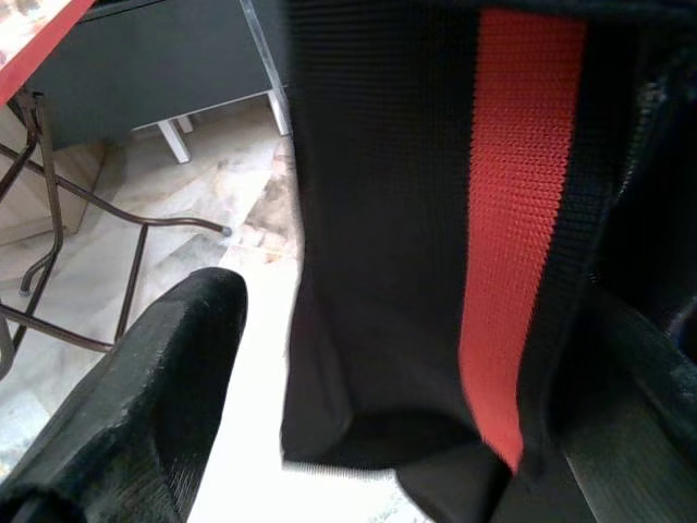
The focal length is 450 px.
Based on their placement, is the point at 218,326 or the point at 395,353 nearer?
the point at 218,326

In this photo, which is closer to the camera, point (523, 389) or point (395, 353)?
point (523, 389)

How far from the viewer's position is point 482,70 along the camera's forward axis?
0.203 feet

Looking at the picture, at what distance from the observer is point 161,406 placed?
61 millimetres

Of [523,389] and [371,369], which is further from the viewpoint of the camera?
[371,369]

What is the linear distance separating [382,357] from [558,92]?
0.249 feet

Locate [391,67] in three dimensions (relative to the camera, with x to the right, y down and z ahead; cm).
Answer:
(0.6, -3.0, 6.8)

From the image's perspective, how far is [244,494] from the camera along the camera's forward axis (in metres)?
0.779

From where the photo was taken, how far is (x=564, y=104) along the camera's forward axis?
5.8 centimetres

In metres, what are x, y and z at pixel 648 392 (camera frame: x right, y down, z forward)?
(0.041, 0.018, 0.060)

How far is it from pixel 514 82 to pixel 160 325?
64mm

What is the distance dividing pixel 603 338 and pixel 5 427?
122.1cm

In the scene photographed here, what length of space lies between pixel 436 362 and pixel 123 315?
970mm

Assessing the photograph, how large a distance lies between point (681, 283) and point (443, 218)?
4.5 cm

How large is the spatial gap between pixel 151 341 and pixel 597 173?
69 mm

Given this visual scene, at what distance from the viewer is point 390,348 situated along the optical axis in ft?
0.359

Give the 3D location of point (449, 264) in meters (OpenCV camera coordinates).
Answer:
(0.018, 0.001, 0.081)

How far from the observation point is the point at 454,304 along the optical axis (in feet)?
0.280

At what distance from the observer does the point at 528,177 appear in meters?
0.064

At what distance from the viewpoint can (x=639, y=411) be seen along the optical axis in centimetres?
6.2

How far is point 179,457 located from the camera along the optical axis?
6.5cm

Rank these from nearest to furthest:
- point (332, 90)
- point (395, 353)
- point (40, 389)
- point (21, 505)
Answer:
point (21, 505) → point (332, 90) → point (395, 353) → point (40, 389)

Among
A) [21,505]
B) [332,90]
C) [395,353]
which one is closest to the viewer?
[21,505]
